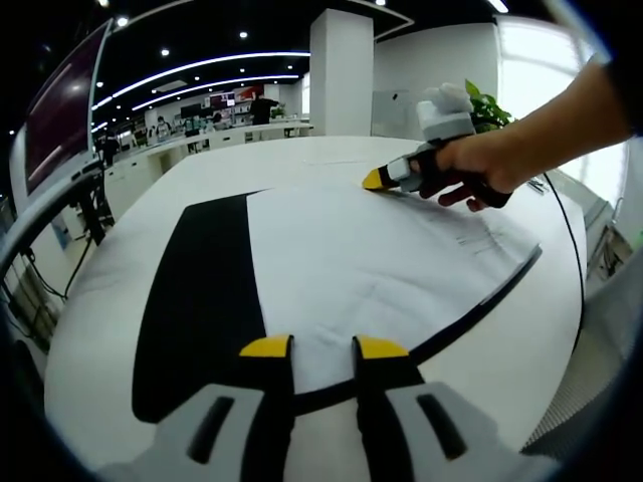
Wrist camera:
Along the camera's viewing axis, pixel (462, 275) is 15.5 cm out.
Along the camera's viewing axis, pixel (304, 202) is 28.5 cm out.
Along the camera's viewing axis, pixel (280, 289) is 15.6 cm out.
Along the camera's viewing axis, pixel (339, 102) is 239.8 cm out.
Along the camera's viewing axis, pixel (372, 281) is 15.9 cm out.
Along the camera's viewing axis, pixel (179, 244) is 20.8 cm out.
